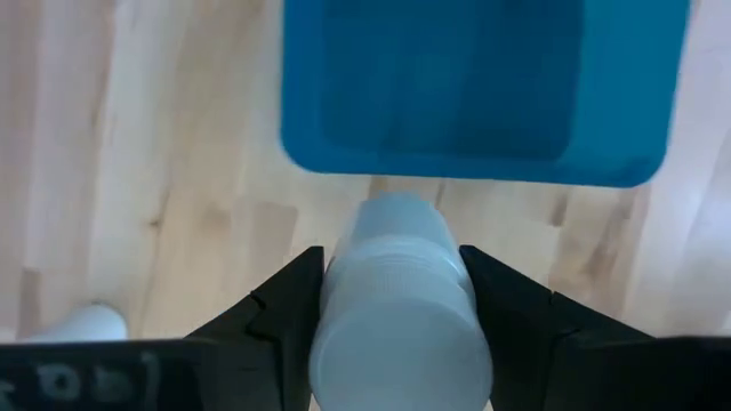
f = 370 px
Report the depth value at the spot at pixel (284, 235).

25.2 cm

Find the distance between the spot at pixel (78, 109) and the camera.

24.1 cm

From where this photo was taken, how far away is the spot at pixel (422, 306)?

6.9 cm

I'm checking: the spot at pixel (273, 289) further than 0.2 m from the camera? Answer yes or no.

no

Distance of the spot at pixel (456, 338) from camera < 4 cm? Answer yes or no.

no

